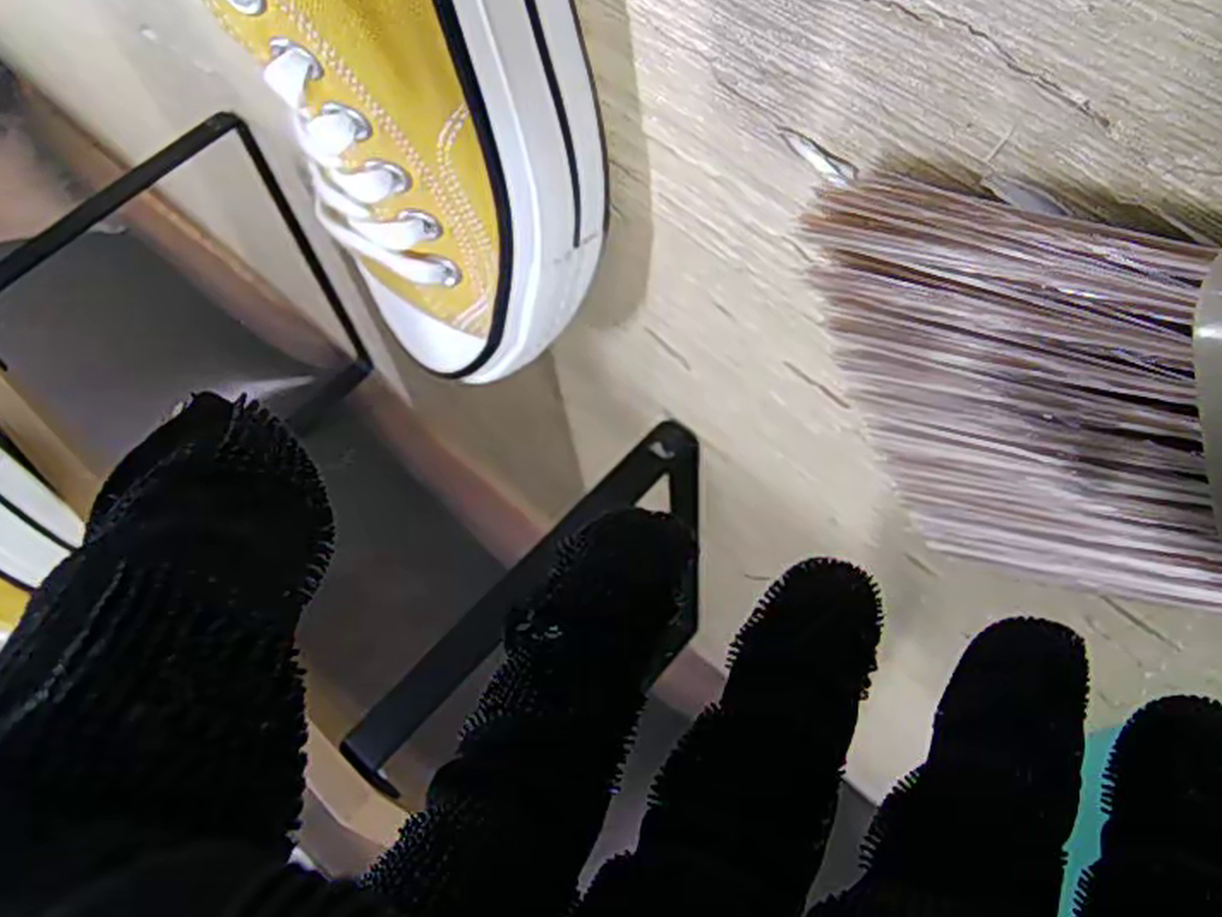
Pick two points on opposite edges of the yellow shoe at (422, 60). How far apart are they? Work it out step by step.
Real size: about 6.6 cm
Opposite edges: (274, 92), (577, 28)
Apparent size = sqrt((577 - 274)^2 + (92 - 28)^2) = 310 px
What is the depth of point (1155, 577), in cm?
16.7
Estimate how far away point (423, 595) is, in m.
0.55
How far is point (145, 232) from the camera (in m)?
0.66
